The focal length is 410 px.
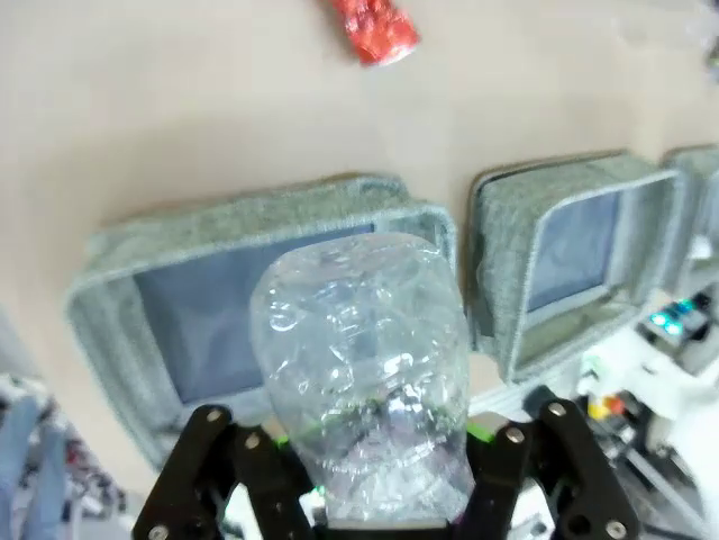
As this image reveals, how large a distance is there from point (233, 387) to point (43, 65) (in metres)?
0.335

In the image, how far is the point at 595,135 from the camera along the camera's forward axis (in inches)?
16.07

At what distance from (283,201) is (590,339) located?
40.5cm

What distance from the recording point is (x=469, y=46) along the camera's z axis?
1.024 feet

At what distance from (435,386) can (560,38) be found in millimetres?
402

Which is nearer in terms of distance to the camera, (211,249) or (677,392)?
(211,249)

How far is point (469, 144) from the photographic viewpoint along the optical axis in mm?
356

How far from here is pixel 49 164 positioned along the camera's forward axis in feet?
0.769

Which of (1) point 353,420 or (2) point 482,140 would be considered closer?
(1) point 353,420

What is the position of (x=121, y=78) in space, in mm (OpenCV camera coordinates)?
(-172, -141, 230)

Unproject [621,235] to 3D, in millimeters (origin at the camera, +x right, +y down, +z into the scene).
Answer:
(361, -57, 487)

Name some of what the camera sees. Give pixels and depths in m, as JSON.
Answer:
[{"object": "bottle", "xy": [360, 360], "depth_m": 0.113}]

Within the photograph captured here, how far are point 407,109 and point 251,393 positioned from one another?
0.304 metres

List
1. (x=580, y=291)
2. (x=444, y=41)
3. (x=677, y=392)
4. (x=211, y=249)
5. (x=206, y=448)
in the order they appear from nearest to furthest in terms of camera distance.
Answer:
1. (x=206, y=448)
2. (x=211, y=249)
3. (x=444, y=41)
4. (x=580, y=291)
5. (x=677, y=392)

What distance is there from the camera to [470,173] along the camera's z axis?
0.371 metres

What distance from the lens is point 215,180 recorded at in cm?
29.2

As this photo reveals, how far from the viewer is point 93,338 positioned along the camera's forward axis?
252 mm

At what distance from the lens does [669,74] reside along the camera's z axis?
1.363ft
